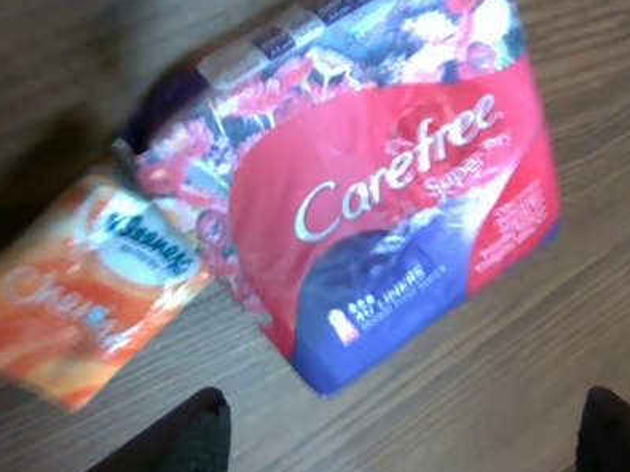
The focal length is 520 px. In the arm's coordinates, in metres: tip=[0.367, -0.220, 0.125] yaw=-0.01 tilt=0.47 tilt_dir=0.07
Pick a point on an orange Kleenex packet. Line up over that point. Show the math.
Orange Kleenex packet: pixel (82, 292)
Spot straight below the gripper: (273, 246)
Error right in the picture ≈ -0.058 m
Error up in the picture ≈ -0.018 m
Picture right, in the arm's axes = (cos(yaw), sin(yaw)) = (cos(-0.01), sin(-0.01)) = (1.000, -0.010)
Picture up, in the arm's axes = (-sin(yaw), cos(yaw)) = (0.010, 1.000)
Move = error right · picture right + error up · picture up = -0.058 · (1.000, -0.010) + (-0.018) · (0.010, 1.000) = (-0.058, -0.017) m
Target = tip + move = (0.367, -0.220) + (-0.058, -0.017) = (0.309, -0.237) m
Length of the move = √((-0.058)² + (-0.017)²) = 0.060 m
Lined up before moving (within 0.02 m)? 0.060 ≥ 0.02, so no
